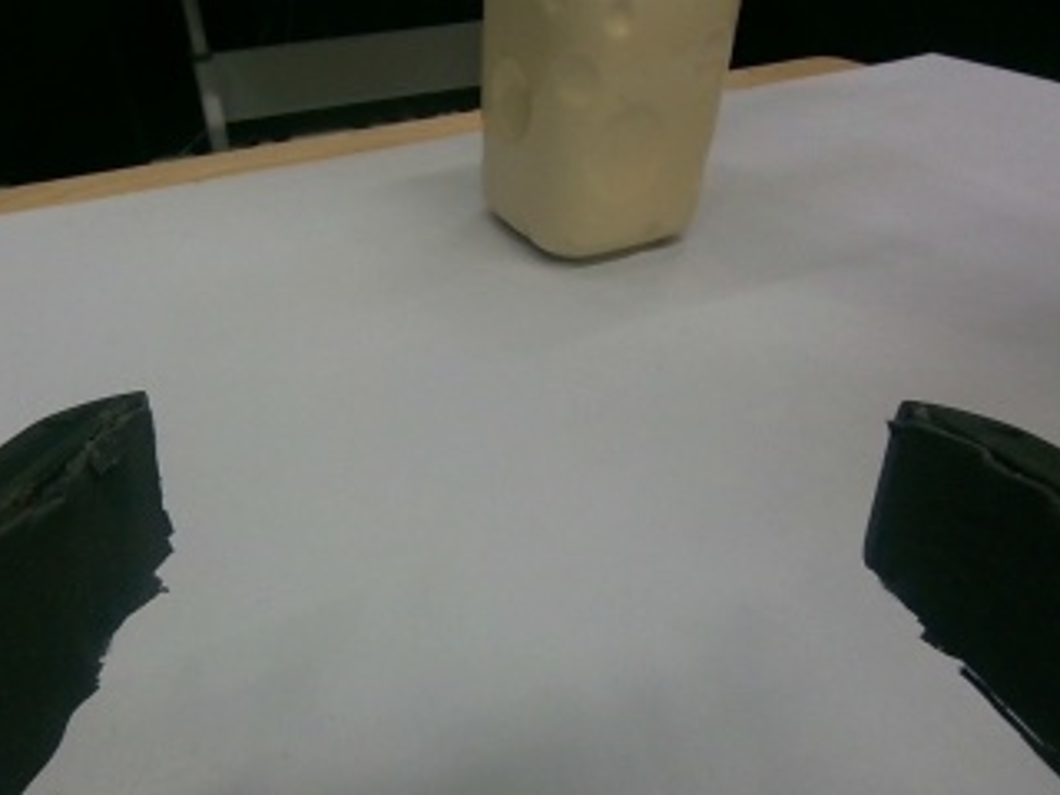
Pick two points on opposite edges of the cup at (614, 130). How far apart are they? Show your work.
Actual span ≈ 9.7 cm
Opposite edges: (485, 130), (713, 130)
Span in the image = 713 - 485 = 228 px
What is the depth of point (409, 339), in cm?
27.7
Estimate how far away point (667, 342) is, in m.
0.27
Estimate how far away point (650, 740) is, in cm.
15.6
